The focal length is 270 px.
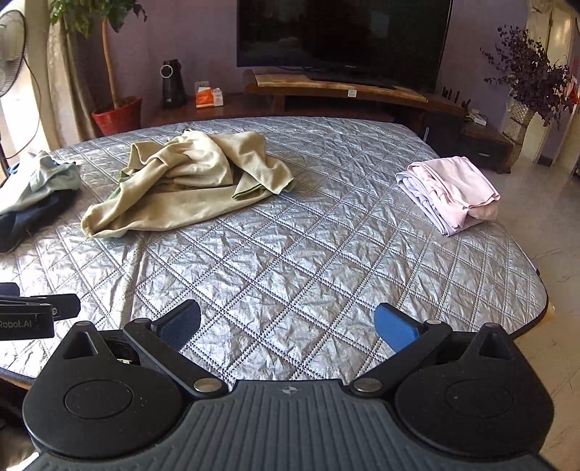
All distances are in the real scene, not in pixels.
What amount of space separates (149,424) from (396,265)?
339 millimetres

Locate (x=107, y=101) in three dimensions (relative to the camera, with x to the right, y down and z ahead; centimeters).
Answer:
(-104.3, -80.3, 113.4)

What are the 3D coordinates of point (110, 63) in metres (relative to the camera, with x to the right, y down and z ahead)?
(-0.797, -0.795, 0.807)

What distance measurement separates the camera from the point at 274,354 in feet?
0.806

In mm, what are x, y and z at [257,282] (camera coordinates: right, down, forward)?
(-36, 48, 308)

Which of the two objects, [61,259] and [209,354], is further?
[61,259]

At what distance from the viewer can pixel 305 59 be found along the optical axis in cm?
106.7

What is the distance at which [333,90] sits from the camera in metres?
1.062

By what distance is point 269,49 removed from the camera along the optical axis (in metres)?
1.004

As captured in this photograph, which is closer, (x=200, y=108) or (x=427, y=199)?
(x=427, y=199)

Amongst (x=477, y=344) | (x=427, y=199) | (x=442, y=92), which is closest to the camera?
(x=477, y=344)

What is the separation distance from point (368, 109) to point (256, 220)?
109.8cm

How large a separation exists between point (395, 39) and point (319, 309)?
142.1 cm

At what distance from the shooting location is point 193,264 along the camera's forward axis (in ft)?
1.047

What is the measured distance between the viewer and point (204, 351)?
24.2 centimetres

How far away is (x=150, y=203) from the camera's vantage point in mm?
379

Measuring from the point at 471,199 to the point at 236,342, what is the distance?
0.409m

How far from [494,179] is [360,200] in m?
1.708

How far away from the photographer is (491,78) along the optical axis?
4.395ft

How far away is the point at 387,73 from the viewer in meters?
1.158

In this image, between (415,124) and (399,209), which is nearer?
(399,209)

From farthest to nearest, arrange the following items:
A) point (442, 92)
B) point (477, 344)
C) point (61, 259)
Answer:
1. point (442, 92)
2. point (61, 259)
3. point (477, 344)

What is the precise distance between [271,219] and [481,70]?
211.5 cm
